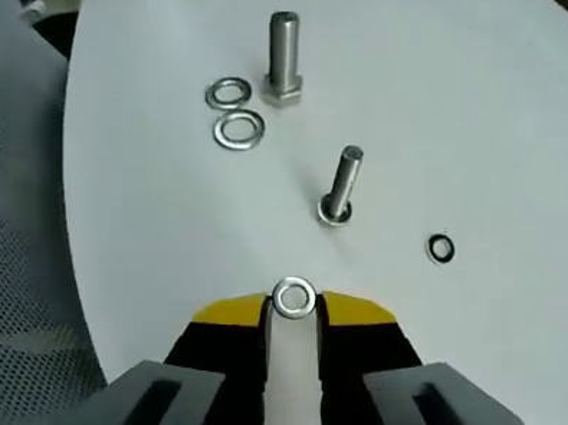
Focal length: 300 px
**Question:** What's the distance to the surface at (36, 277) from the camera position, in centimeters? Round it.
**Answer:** Roughly 16cm

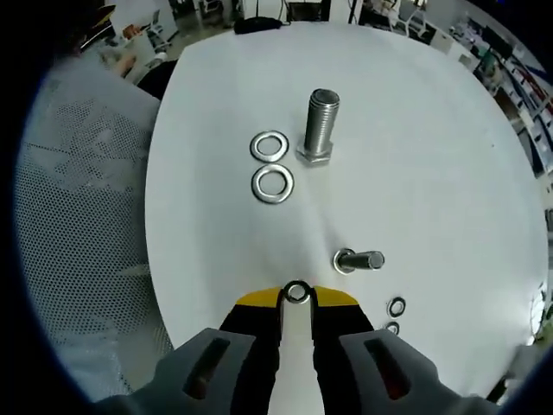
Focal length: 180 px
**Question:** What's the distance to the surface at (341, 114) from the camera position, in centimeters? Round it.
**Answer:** Roughly 17cm

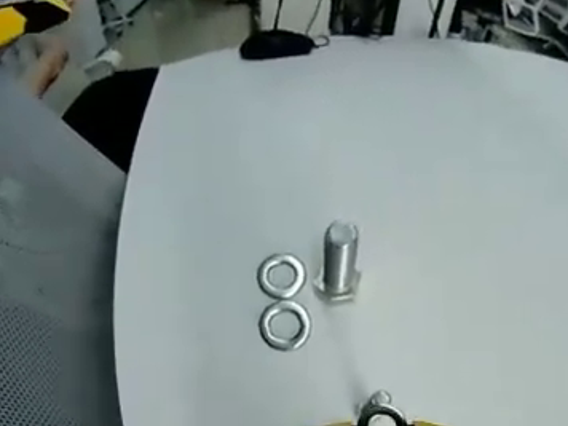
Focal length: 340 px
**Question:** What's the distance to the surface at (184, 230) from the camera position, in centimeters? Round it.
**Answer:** Roughly 28cm

